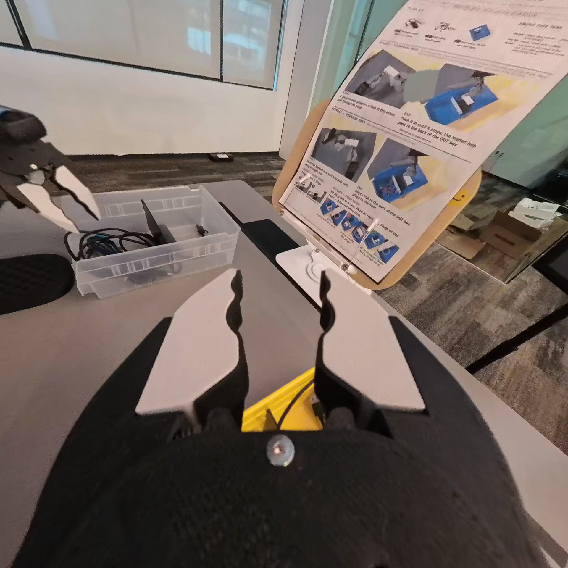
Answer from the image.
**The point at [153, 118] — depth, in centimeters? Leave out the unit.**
239.9

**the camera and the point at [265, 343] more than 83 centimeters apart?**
No.

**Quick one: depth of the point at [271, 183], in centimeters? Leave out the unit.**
278.7

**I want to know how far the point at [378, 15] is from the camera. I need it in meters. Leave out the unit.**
3.231

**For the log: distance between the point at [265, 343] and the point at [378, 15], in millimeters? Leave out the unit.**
4859

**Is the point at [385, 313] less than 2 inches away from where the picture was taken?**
No.

